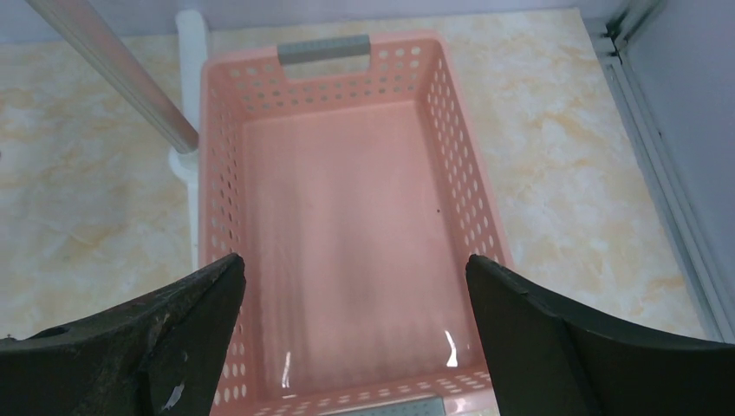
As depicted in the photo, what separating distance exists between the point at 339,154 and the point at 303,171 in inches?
1.53

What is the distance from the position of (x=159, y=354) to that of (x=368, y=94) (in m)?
0.333

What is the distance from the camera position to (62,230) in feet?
1.142

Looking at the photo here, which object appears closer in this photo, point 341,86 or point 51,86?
point 341,86

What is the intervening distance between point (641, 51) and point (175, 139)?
0.538m

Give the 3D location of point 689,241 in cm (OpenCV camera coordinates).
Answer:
(31.3, 3.0, 36.0)

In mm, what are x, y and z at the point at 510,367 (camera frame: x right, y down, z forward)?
(41, 45, 107)

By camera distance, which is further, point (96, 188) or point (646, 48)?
point (646, 48)

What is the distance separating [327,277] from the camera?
331 mm

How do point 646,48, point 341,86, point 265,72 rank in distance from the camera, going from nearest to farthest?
point 265,72
point 341,86
point 646,48

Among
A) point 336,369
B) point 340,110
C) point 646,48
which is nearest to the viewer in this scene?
point 336,369

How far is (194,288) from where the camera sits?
0.105m

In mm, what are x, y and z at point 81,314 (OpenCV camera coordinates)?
(-248, 90, 321)

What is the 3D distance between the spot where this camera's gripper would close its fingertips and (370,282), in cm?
18.5

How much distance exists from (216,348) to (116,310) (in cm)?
3.9

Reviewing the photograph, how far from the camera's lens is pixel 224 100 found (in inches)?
13.33

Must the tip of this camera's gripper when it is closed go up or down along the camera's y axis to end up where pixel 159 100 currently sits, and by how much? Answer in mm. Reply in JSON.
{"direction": "up", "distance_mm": 100}

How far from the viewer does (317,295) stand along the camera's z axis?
1.067ft

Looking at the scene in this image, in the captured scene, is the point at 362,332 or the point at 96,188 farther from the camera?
the point at 96,188

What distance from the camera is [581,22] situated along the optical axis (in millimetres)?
443

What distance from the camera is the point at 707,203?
1.278 feet

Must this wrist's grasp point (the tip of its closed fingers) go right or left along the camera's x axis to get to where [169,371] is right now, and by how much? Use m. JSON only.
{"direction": "left", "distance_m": 0.044}

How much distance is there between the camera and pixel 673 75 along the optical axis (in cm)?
42.0

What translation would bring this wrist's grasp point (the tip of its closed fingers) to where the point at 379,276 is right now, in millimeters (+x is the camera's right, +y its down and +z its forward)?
(14, 37, 182)

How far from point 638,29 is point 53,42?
697 mm

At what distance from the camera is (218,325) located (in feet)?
0.397

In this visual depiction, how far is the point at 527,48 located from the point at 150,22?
434 mm
